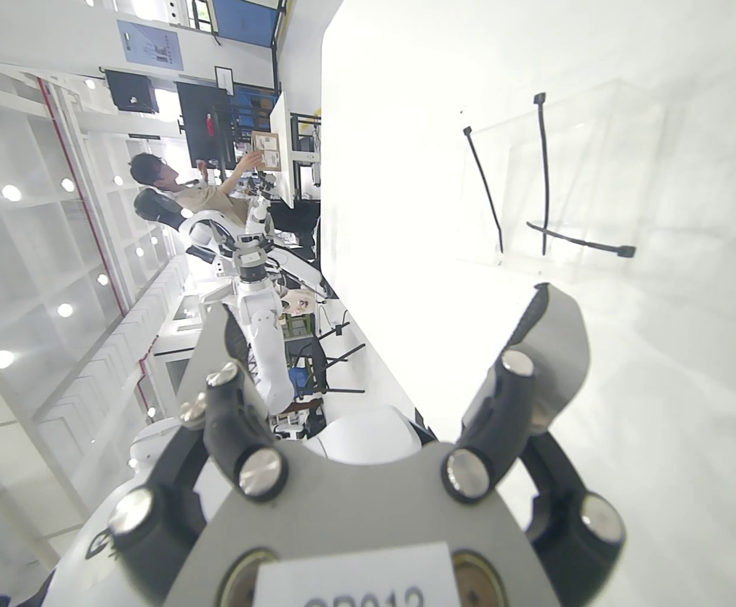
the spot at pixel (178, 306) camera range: 5.964 m
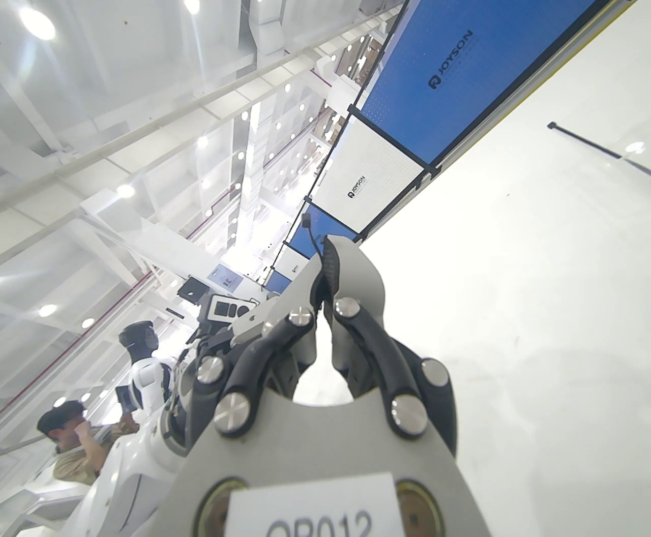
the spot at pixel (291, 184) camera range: 8.363 m
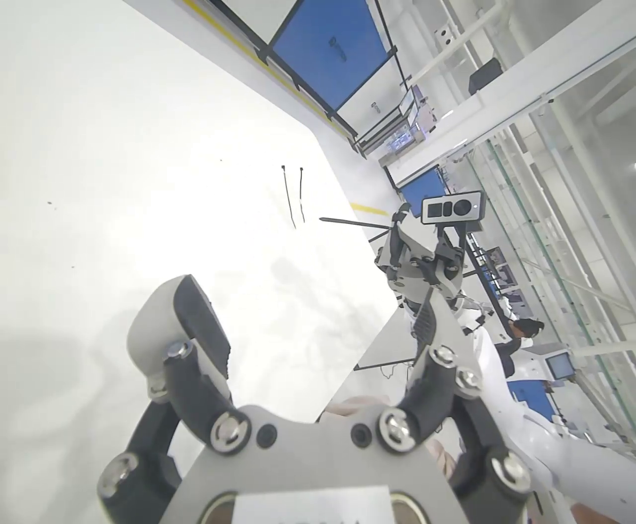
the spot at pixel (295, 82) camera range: 2.161 m
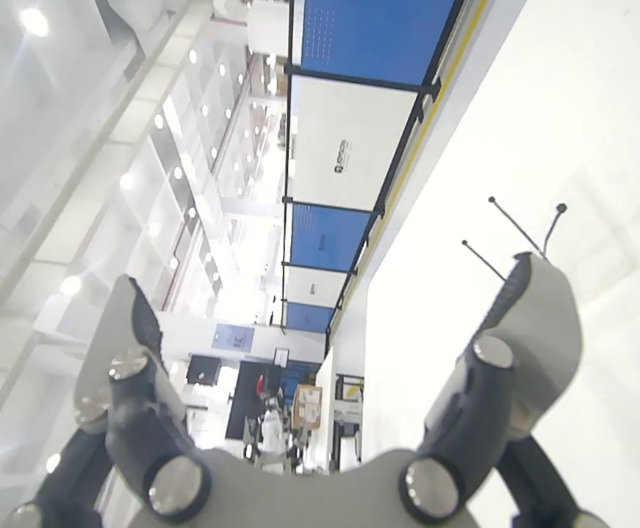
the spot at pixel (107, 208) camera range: 6.141 m
